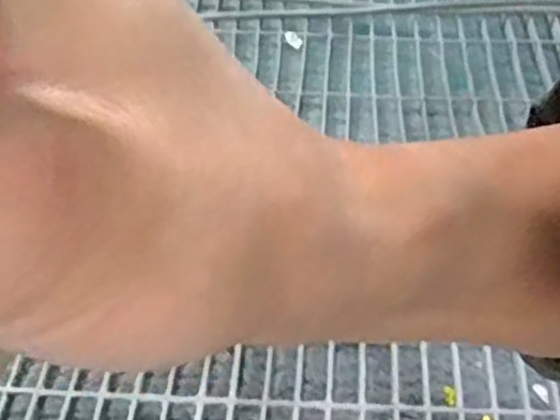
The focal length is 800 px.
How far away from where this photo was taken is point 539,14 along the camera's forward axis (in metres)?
1.566

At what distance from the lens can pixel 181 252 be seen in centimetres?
10.5

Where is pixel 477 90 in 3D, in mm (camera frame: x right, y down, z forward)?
(353, -214, 1426)

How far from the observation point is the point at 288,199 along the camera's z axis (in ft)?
0.396

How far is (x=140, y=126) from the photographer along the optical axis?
105 mm

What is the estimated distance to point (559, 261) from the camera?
0.213 m

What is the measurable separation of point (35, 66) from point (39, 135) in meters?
0.016

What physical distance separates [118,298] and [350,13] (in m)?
1.504

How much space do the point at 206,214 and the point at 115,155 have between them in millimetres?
15

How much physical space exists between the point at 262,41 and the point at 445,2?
1.260 feet

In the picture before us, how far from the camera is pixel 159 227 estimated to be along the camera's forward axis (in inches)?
4.03

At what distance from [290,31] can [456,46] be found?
31.5cm

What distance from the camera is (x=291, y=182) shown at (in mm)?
123

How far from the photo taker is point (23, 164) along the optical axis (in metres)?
0.091

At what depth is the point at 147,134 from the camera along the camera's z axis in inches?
4.13

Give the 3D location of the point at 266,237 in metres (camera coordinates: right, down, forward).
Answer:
(-0.002, 0.004, 0.116)

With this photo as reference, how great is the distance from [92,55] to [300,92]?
4.336 ft

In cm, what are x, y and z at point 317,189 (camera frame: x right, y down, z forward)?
(0.6, -0.3, 12.9)
